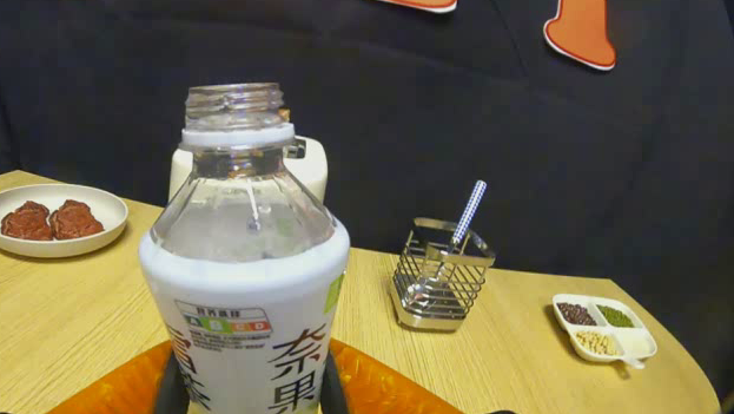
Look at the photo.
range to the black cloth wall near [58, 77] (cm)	45.8
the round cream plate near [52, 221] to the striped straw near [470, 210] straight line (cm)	45.9
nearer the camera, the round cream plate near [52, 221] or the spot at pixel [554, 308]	round cream plate near [52, 221]
